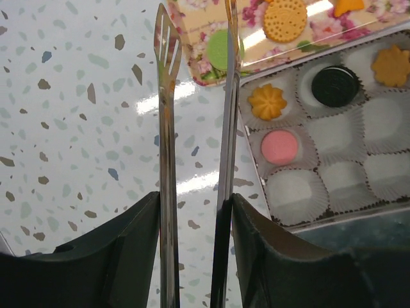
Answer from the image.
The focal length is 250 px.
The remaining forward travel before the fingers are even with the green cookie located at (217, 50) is 20.8 centimeters.
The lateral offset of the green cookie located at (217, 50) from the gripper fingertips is 2.0 centimeters to the right.
